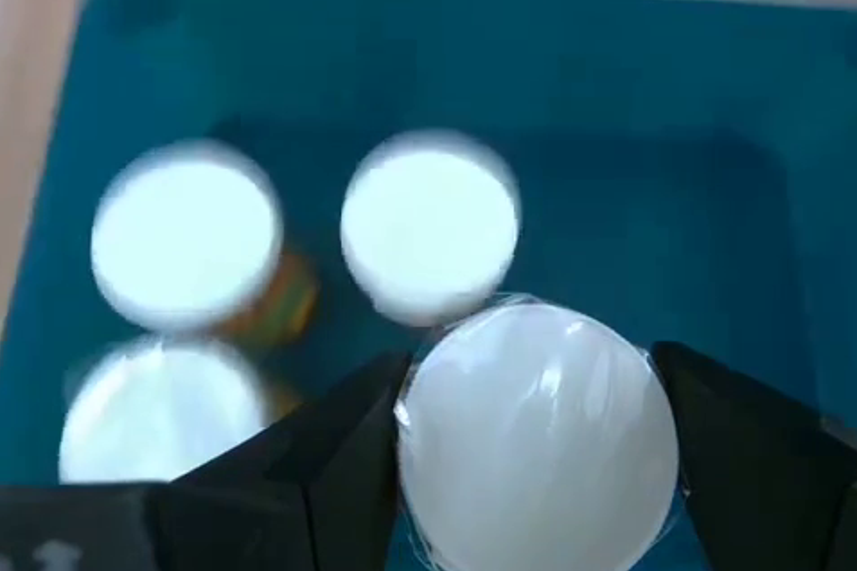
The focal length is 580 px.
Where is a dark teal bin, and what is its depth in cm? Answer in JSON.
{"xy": [724, 135], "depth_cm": 23.8}
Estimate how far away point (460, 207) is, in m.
0.149
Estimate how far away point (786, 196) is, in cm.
23.2
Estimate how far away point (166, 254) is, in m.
0.141
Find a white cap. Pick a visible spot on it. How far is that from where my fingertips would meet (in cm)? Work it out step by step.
Where the fingertips would meet: at (530, 370), depth ≈ 11.0 cm
White cap: at (189, 219), depth ≈ 14.4 cm
Forward = object depth - fingertip depth = 14.4 - 11.0 = 3.4 cm
Right of the fingertips ≈ -8.1 cm
Down from the fingertips ≈ -3.1 cm
Distance = √(forward² + right² + down²) = √(3.4² + (-8.1)² + (-3.1)²) = 9.3 cm
